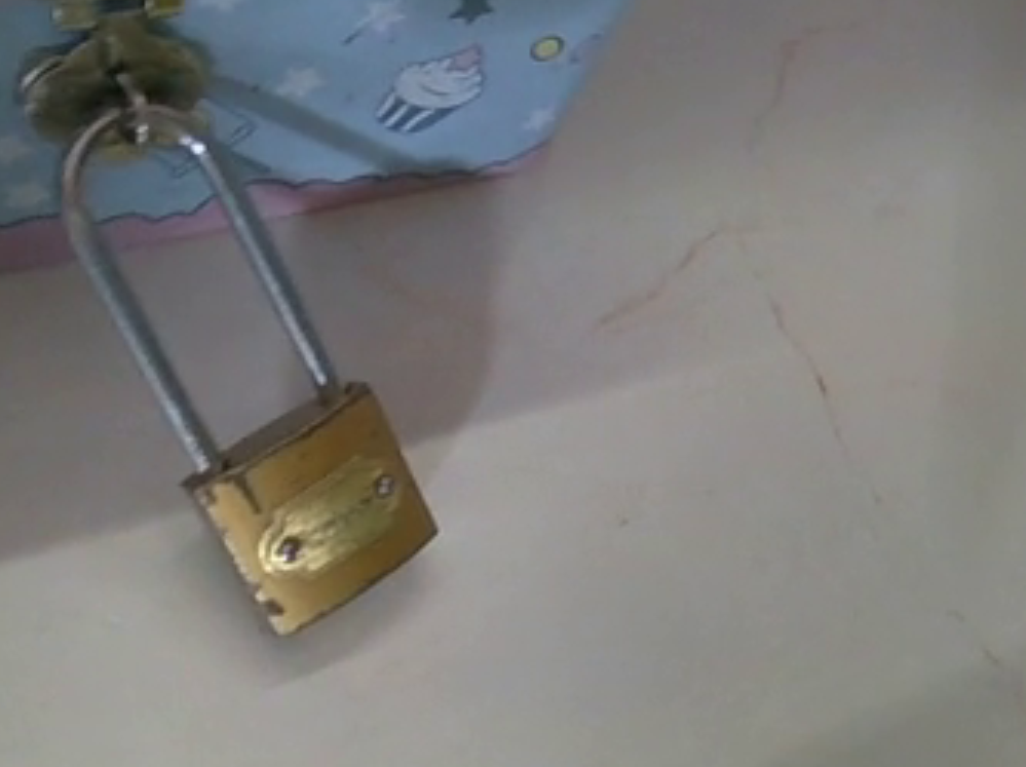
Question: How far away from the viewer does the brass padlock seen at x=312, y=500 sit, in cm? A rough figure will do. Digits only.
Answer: 17

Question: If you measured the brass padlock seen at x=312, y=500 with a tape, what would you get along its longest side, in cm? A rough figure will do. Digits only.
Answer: 7

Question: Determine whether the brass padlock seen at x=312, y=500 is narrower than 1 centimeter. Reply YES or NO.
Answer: NO

